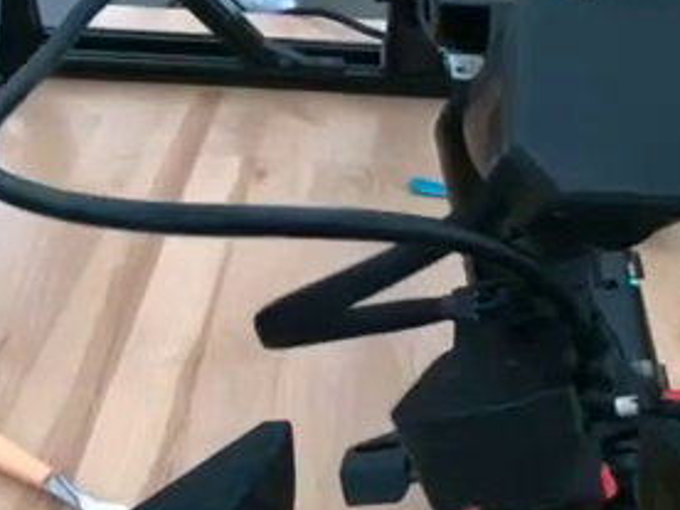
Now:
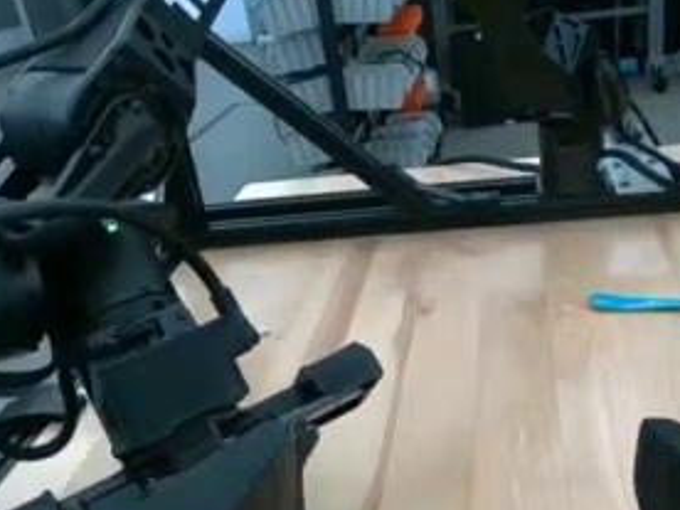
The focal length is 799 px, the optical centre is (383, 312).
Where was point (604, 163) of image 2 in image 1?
[443, 48]
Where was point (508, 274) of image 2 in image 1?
[342, 146]
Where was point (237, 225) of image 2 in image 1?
[84, 57]
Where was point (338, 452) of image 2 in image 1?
[165, 300]
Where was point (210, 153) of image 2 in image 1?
out of view
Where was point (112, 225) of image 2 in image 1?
moved
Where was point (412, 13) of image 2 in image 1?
out of view
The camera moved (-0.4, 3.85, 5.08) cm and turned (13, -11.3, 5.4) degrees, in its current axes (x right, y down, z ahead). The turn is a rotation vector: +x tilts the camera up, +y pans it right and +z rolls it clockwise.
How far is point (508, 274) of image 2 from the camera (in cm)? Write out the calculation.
In image 1: (342, 146)
Lens distortion: small
With the camera's turn undone = (342, 146) rotated by (-13, 11.3, -5.4) degrees = (493, 326)
Shift in y = 326 − 274 = 52 px
Pixels from centre = 326 − 312 = 14 px
Depth = (focal length × move down − pixels from centre × move ahead) / shift = (799 × 3.85 − 14 × 5.08) / 52 = (3076.15 − 71.12) / 52 = 3005.03 / 52 = 57.8 cm
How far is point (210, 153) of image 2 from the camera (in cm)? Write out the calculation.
In image 1: out of view, so can't triangulate
Depth by eye ≈ 325.9 cm
